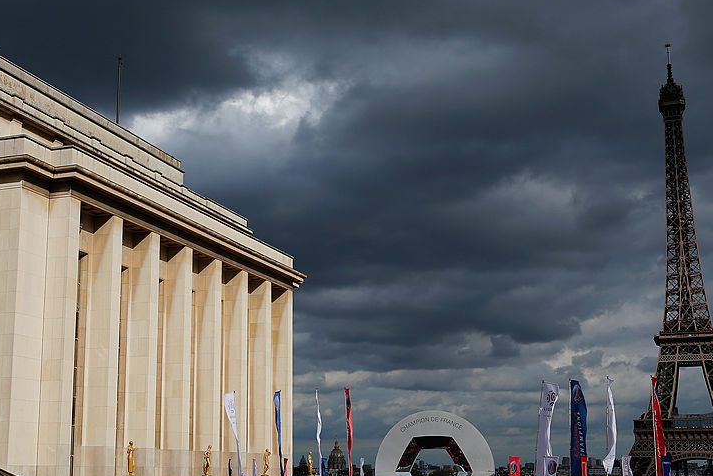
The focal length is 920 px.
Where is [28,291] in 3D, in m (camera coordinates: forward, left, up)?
(38.78, 14.09, -2.29)

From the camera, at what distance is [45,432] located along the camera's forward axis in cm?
3823

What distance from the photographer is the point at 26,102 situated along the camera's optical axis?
162 ft

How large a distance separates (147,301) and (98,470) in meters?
9.00

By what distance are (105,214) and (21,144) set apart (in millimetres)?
5642

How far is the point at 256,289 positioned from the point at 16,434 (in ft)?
82.7

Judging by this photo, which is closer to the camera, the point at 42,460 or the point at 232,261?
the point at 42,460

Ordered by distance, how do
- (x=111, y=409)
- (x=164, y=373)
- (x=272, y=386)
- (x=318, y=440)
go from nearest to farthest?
(x=318, y=440) < (x=111, y=409) < (x=164, y=373) < (x=272, y=386)

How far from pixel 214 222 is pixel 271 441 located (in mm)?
15289

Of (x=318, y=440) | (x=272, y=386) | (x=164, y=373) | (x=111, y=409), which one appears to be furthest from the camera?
(x=272, y=386)

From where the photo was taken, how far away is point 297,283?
6567 cm

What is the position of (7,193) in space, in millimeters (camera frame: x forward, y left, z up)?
(39324, 15177, 1944)

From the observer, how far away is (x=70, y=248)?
4026cm

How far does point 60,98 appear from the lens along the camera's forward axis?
54080 millimetres

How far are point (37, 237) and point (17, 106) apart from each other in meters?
10.8

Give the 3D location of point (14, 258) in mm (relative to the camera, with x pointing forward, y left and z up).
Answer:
(38331, 14522, -863)

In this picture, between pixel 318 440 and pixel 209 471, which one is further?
pixel 209 471

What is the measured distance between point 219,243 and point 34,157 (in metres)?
15.4

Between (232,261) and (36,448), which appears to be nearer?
(36,448)

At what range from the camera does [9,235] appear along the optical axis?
127 feet

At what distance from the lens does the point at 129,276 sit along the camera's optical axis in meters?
46.7

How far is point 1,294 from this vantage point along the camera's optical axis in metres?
38.3

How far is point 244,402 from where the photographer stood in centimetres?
5680
